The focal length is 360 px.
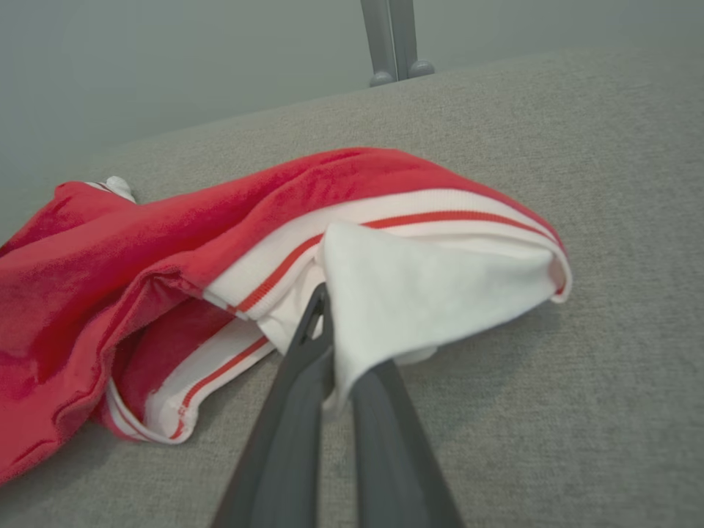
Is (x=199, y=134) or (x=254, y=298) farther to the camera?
(x=199, y=134)

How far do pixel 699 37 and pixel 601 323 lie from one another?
10.04 inches

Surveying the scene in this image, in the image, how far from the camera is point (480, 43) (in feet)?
1.77

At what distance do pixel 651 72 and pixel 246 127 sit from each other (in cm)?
28.5

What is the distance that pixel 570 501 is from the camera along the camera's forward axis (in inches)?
4.43

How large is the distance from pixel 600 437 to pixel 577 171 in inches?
4.98

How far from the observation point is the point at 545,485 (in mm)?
116

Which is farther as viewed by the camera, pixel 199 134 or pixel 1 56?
pixel 1 56

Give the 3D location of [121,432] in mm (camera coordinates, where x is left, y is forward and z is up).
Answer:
(95, 139, -69)

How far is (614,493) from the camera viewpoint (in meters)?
0.11

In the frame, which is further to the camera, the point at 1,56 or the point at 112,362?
the point at 1,56

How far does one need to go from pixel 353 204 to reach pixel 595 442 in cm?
11.4

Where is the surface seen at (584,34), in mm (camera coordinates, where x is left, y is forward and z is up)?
(-326, 515, 322)

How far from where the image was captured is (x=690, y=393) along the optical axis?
0.12m

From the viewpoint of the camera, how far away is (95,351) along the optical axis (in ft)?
0.43

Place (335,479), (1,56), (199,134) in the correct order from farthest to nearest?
(1,56) > (199,134) > (335,479)

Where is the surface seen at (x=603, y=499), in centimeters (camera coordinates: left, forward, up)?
(-7.6, 11.1, -7.1)

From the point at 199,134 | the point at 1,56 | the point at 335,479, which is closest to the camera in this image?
the point at 335,479

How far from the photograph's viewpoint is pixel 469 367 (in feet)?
0.46

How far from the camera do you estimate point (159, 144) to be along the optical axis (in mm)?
319

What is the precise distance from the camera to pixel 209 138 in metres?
0.30

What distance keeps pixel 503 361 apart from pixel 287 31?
545 millimetres

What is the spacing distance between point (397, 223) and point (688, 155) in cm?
16.0
